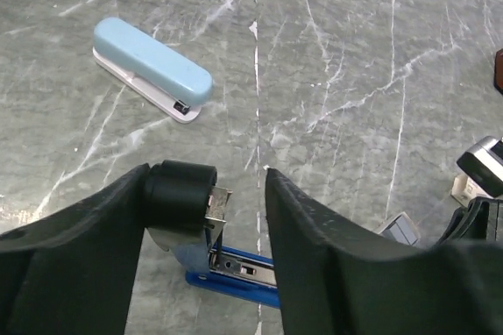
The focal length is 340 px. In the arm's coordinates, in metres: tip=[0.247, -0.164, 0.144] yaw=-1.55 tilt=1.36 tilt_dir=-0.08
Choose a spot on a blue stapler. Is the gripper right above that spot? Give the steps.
Blue stapler: pixel (163, 75)
Spot straight below the gripper: (207, 175)
Offset right in the picture ≈ -0.007 m
Offset up in the picture ≈ 0.106 m
Picture right, in the arm's axes = (cos(yaw), sin(yaw)) = (cos(-1.55), sin(-1.55)) = (0.021, -1.000)
Picture up, in the arm's axes = (-sin(yaw), cos(yaw)) = (1.000, 0.021)
Move = offset right * picture right + offset up * picture up = -0.007 * (0.021, -1.000) + 0.106 * (1.000, 0.021) = (0.106, 0.009) m
Target = tip + move = (0.247, -0.164) + (0.106, 0.009) = (0.353, -0.155) m
Distance to move = sqrt(0.106^2 + 0.009^2) = 0.106 m
Lined up (within 0.02 m)? 0.106 >= 0.02, so no
